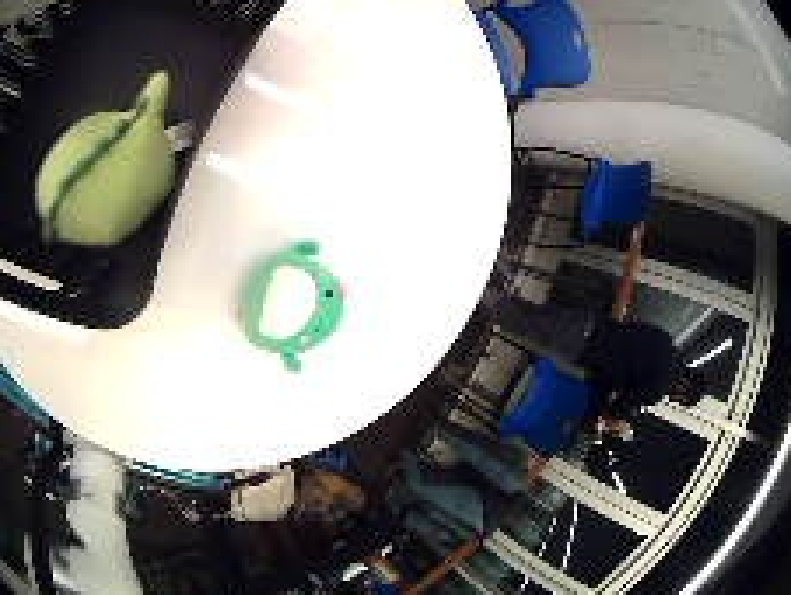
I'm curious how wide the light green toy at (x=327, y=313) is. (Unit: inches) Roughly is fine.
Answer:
5in
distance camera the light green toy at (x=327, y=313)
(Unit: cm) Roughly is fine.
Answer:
30cm
